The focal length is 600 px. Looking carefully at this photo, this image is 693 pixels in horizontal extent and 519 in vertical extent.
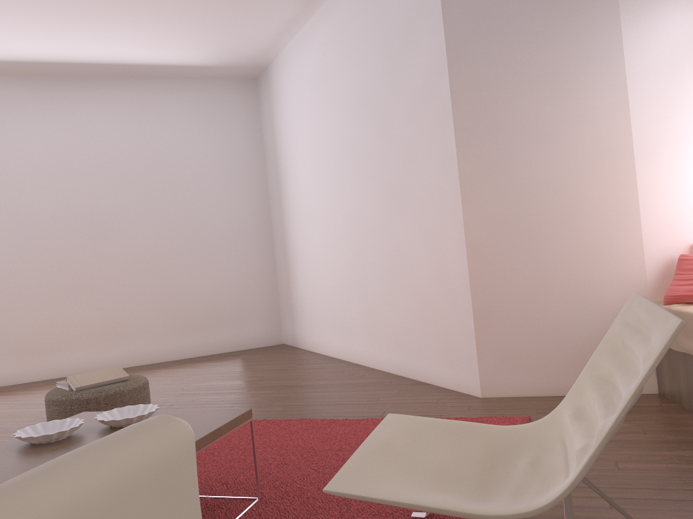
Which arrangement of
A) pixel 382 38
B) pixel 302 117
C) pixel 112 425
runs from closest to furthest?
pixel 112 425 < pixel 382 38 < pixel 302 117

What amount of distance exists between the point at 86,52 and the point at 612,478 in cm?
584

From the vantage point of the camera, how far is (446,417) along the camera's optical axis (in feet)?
11.0

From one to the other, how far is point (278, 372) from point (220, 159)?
291 cm

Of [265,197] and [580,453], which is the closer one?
[580,453]

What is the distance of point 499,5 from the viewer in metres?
3.66

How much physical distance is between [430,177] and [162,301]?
3.97m

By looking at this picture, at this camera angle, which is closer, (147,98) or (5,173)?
(5,173)

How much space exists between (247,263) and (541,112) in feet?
14.4

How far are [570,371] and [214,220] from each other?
15.3ft

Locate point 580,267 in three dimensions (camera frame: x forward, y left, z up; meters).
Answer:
(3.56, -1.39, -0.05)

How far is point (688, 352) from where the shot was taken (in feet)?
9.73

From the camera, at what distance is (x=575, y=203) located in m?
3.56

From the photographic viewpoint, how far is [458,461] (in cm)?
185

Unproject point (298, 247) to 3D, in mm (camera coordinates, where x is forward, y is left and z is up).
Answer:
(6543, 528, 129)

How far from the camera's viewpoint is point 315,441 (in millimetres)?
3155

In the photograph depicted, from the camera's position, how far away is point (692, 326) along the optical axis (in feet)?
9.53

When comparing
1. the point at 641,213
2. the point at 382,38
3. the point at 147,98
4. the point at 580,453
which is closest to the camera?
the point at 580,453

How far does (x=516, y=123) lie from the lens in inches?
144

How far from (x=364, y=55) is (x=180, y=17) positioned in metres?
1.80

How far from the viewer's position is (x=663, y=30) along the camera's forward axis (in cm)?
343

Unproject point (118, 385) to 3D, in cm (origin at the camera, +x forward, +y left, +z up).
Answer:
(364, 138, -77)

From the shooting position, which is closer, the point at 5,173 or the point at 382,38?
the point at 382,38
